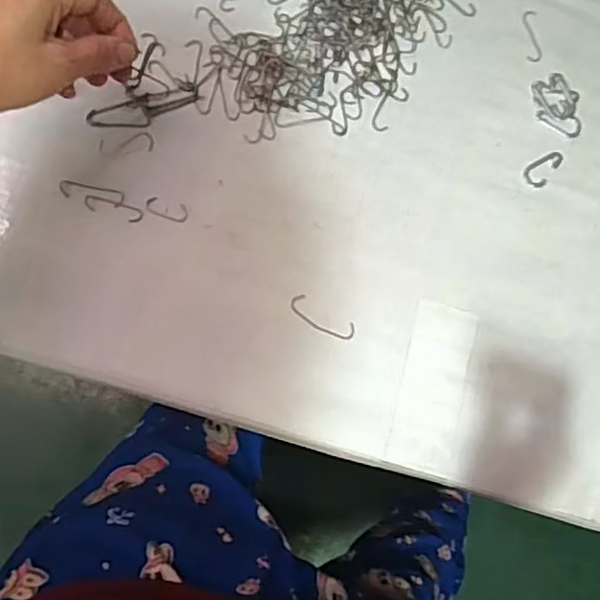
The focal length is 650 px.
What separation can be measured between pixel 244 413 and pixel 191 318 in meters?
0.07

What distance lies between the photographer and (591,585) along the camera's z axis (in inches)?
43.49

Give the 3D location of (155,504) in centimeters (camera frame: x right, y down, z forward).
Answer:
(-11.6, 16.5, 52.4)

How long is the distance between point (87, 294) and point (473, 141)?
30.2 cm

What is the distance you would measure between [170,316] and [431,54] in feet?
0.91

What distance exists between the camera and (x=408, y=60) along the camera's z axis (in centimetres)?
49.7

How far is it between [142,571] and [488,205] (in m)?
0.37

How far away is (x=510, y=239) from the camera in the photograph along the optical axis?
0.48 m

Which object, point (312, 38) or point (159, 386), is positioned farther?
point (312, 38)

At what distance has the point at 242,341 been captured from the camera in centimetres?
45.3

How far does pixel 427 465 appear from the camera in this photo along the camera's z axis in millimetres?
452

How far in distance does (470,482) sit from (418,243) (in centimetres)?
17.5

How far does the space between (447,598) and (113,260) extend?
1.938 feet

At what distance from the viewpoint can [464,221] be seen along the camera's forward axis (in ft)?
1.58

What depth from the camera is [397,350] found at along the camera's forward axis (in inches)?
18.26

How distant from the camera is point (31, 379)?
3.896ft

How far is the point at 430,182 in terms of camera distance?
48.5 centimetres

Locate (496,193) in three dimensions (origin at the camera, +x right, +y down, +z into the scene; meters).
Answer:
(0.147, -0.080, 0.487)

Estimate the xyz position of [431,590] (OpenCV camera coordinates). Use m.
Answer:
(0.150, 0.331, 0.728)
